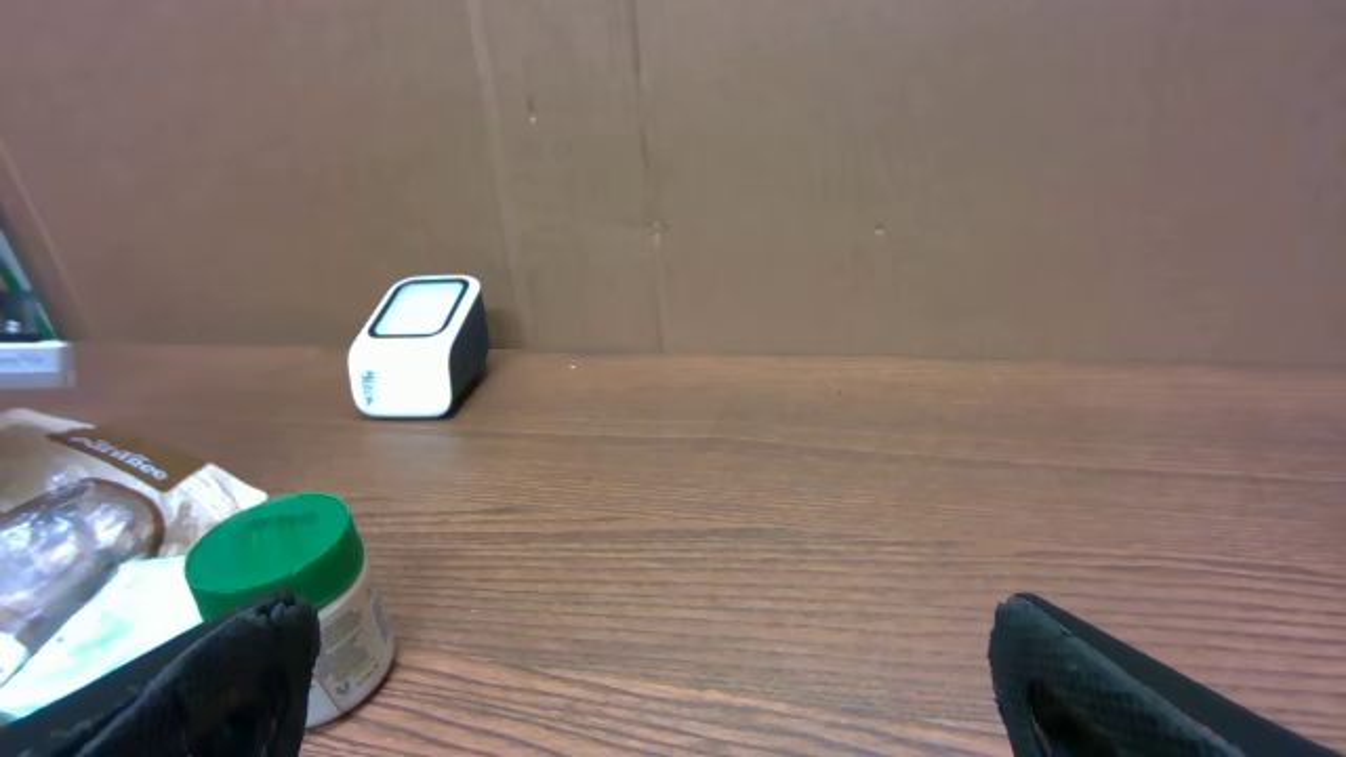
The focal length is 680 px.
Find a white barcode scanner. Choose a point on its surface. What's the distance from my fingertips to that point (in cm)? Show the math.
Where the fingertips would meet: pixel (665, 625), depth ≈ 9.5 cm
White barcode scanner: pixel (417, 350), depth ≈ 54.9 cm
Forward = object depth - fingertip depth = 54.9 - 9.5 = 45.4 cm
Right of the fingertips ≈ -20.1 cm
Down from the fingertips ≈ -5.5 cm
Straight-line distance = √(forward² + right² + down²) = √(45.4² + (-20.1)² + (-5.5)²) = 50.0 cm
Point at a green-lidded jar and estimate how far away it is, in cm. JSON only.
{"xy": [287, 547], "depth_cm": 28.5}
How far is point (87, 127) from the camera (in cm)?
73.8
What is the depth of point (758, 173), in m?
0.57
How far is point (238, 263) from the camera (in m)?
0.76
